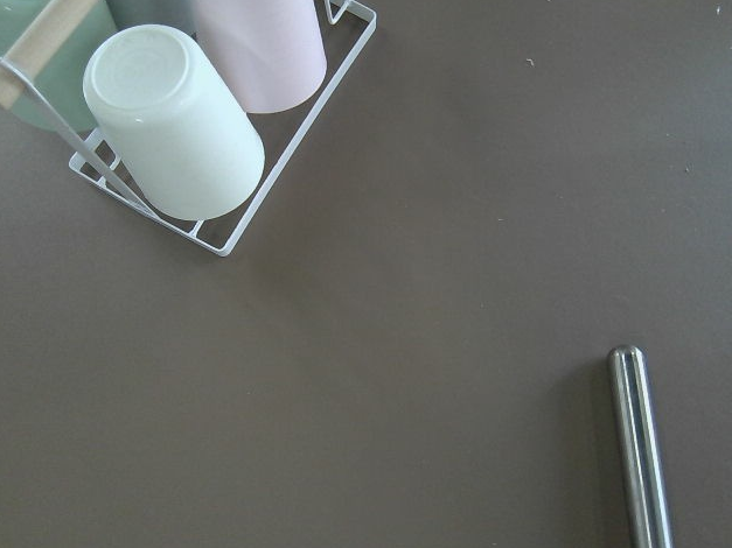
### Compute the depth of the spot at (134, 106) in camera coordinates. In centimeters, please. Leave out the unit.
24.3

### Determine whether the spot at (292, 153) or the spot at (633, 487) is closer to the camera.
spot at (633, 487)

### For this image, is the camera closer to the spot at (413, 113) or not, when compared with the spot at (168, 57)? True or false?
false

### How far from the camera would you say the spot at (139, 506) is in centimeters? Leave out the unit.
35.6

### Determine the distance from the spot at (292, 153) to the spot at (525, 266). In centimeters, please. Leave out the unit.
19.6

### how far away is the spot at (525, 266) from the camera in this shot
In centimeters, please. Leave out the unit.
40.3

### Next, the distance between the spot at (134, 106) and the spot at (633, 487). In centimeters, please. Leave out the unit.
36.7

